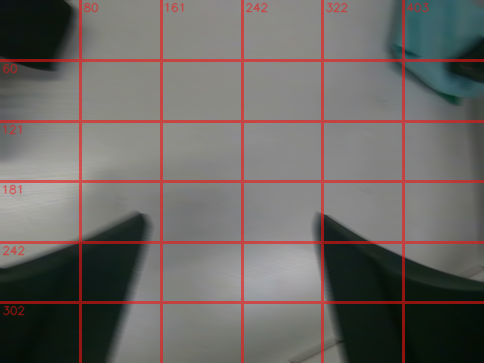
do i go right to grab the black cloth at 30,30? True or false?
False.
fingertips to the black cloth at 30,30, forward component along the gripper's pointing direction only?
About 19.6 centimetres.
